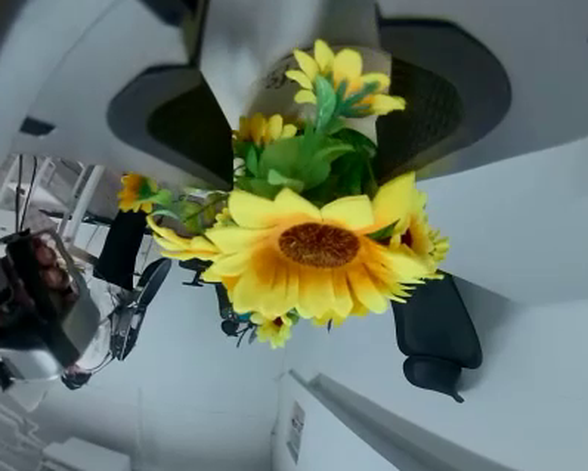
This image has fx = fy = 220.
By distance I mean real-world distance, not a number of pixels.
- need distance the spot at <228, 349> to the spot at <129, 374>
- 1.20 meters
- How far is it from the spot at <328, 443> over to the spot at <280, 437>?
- 1.18 meters
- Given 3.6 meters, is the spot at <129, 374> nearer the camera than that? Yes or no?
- yes
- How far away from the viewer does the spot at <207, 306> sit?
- 2.35 meters
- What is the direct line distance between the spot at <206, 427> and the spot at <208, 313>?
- 1.33 meters
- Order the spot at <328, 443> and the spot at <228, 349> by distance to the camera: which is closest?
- the spot at <328, 443>
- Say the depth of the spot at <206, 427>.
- 1.80 meters
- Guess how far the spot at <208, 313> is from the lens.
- 2.32 meters
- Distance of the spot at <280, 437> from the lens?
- 1.79 meters
